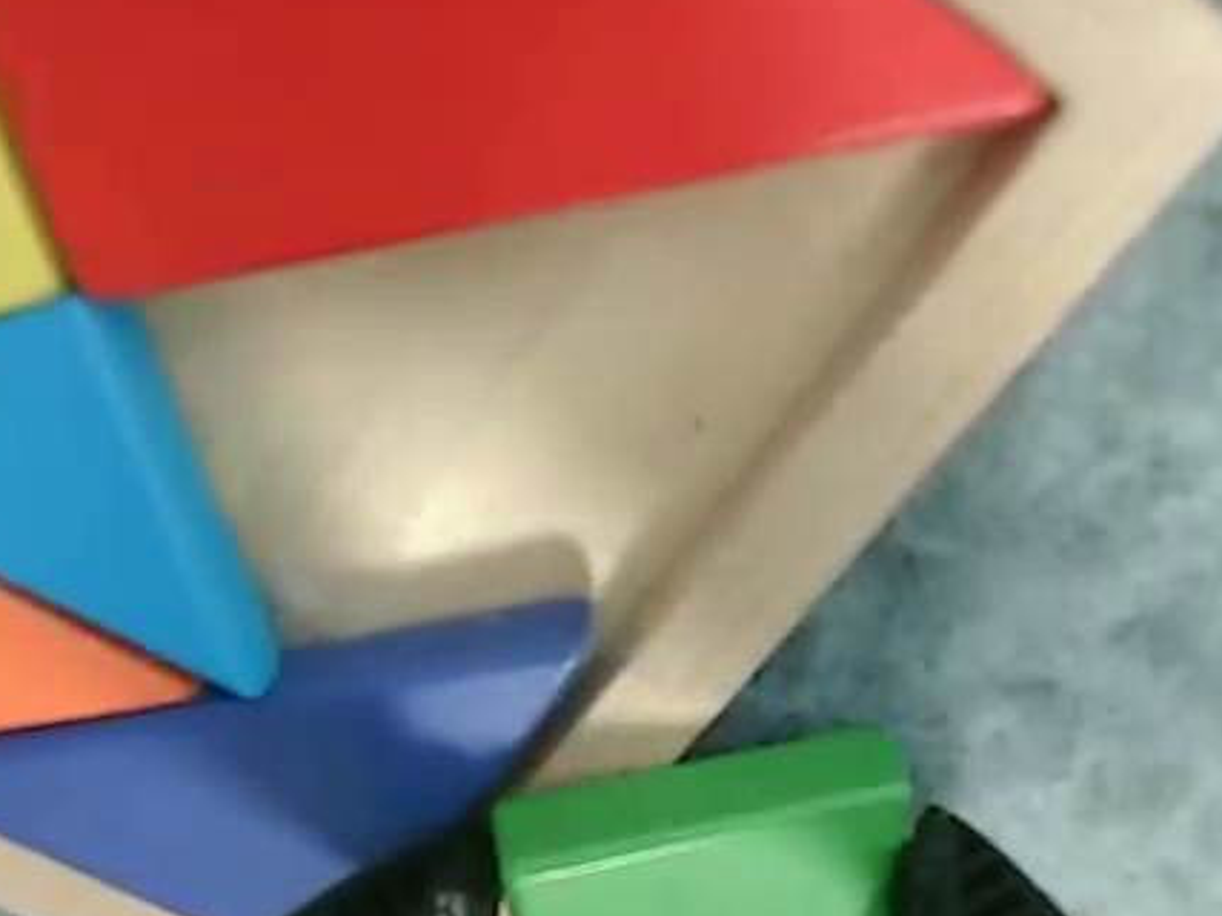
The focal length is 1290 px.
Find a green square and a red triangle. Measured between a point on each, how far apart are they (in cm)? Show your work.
Green square: pixel (708, 877), depth ≈ 10.8 cm
Red triangle: pixel (419, 90), depth ≈ 8.0 cm
Gap in the image plane ≈ 5.8 cm
Depth gap = 10.8 - 8.0 = 2.8 cm
Straight-line distance = √(gap in the image plane² + depth gap²) = √(5.8² + 2.8²) = 6.4 cm
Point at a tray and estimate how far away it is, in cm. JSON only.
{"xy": [945, 405], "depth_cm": 9.3}
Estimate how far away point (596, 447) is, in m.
0.10
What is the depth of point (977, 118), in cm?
8.0
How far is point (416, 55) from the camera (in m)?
0.08
